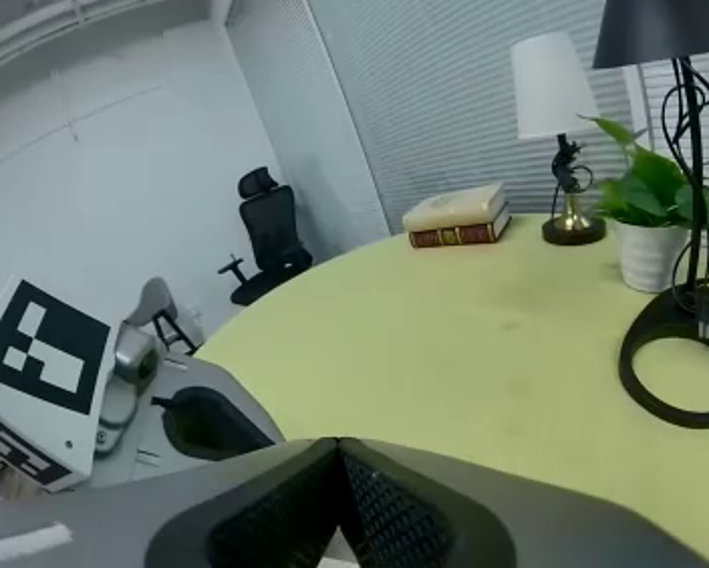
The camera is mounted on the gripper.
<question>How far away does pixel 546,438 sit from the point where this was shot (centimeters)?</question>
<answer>About 23 centimeters.</answer>
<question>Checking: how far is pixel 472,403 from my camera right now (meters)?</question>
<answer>About 0.30 meters from the camera.</answer>
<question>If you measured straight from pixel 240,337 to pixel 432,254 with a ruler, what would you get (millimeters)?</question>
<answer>Estimated: 479 millimeters.</answer>
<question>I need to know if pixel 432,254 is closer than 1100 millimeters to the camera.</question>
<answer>Yep</answer>
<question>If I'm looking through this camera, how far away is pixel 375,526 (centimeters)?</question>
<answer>That's 8 centimeters.</answer>
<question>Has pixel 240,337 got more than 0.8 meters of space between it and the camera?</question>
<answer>Nope</answer>
